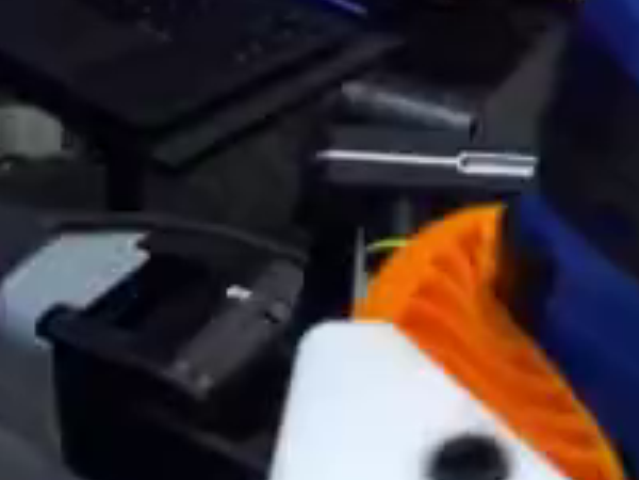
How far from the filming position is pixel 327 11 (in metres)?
0.92

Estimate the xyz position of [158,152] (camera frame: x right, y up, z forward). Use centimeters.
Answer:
(-10.2, 5.9, 81.9)

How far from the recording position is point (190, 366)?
1.218 feet

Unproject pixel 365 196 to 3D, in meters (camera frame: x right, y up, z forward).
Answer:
(0.011, 0.010, 0.274)

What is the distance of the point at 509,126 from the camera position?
150.7 cm

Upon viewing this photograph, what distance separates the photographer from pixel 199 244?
16.68 inches

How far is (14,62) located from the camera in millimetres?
897

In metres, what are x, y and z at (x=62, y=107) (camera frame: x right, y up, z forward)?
(-0.173, 0.094, 0.879)

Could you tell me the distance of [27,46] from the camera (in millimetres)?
905

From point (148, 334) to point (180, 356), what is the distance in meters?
0.02

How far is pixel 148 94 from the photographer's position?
0.85 m

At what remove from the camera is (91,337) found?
14.99 inches

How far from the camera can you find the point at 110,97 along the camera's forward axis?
853 millimetres
